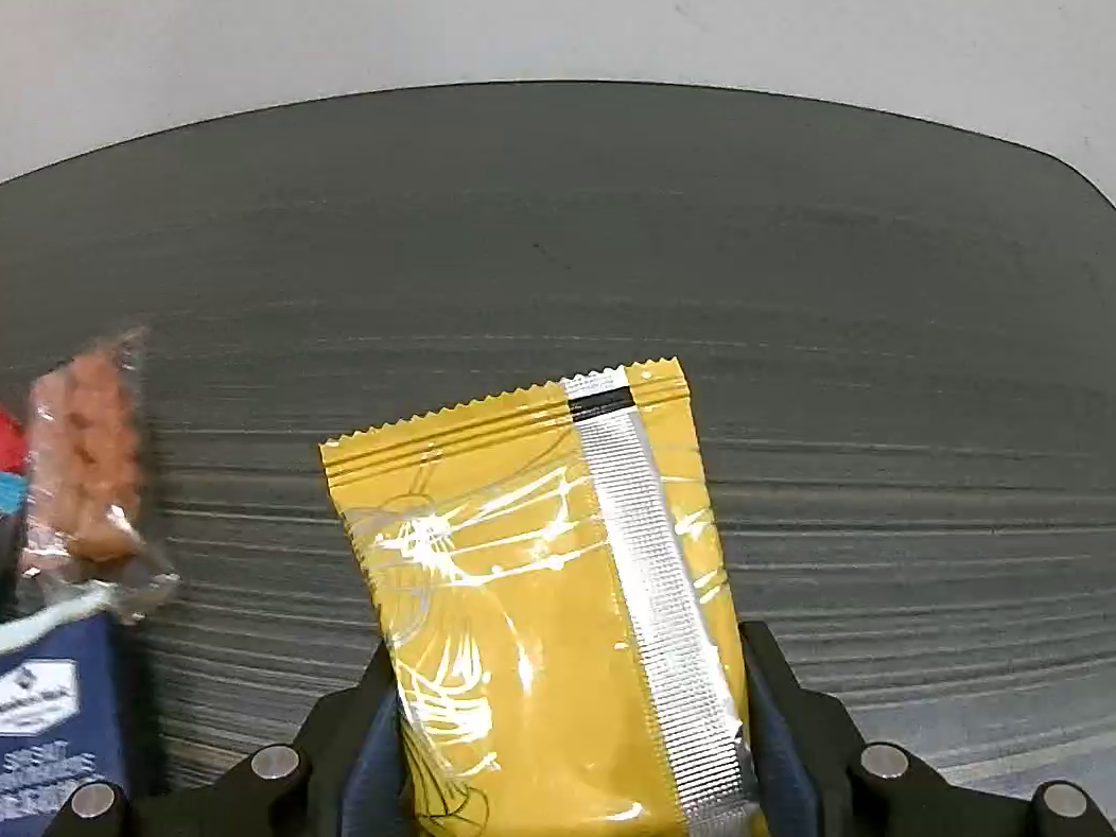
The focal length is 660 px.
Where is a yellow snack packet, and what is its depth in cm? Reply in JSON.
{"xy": [551, 649], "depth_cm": 9.8}
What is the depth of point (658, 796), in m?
0.091
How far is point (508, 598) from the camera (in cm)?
10.0
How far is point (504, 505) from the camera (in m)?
0.104
